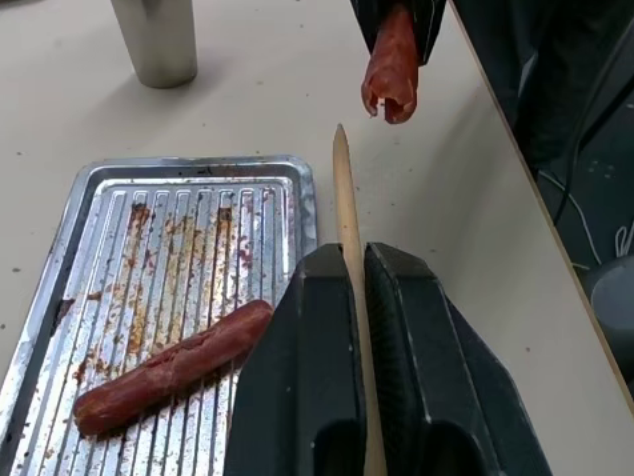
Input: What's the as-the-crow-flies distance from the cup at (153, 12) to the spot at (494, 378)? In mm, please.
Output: 355 millimetres
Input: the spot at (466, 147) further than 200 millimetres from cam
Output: yes
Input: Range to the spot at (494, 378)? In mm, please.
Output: 66 millimetres
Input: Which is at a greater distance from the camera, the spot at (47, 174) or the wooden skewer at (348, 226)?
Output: the spot at (47, 174)
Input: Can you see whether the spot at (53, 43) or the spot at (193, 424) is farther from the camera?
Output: the spot at (53, 43)
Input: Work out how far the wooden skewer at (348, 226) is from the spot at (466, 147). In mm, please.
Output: 260 millimetres
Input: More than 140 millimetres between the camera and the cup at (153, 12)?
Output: yes
